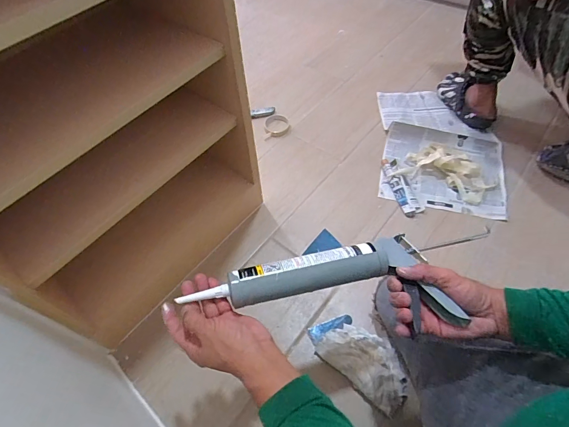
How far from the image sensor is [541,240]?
0.85 m

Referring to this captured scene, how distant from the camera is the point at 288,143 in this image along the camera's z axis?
1032 millimetres

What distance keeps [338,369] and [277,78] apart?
95.7 centimetres

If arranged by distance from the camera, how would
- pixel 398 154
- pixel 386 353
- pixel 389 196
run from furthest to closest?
1. pixel 398 154
2. pixel 389 196
3. pixel 386 353

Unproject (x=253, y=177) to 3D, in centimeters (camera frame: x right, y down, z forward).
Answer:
(-8.0, -9.3, 82.9)

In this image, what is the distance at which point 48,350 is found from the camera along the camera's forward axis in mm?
459

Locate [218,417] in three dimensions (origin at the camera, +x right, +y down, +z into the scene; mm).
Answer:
(-129, 384, 665)

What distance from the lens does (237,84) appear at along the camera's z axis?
60.8 cm

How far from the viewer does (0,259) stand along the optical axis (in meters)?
0.45

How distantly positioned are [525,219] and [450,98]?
1.456 ft

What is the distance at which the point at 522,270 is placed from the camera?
0.80m

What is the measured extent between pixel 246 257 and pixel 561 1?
852mm

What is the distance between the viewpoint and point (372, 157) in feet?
3.28

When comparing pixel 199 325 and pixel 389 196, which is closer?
pixel 199 325

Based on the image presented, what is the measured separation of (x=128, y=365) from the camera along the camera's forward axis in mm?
713

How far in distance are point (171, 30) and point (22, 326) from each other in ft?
1.51

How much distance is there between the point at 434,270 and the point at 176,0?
1.692 ft

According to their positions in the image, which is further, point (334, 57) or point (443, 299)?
point (334, 57)

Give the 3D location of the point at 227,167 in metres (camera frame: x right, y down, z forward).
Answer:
(-0.136, -0.111, 0.779)

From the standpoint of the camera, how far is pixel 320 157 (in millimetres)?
1002

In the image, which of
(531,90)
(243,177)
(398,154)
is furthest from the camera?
(531,90)

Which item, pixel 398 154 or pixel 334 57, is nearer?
pixel 398 154

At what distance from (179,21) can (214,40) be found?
0.230ft
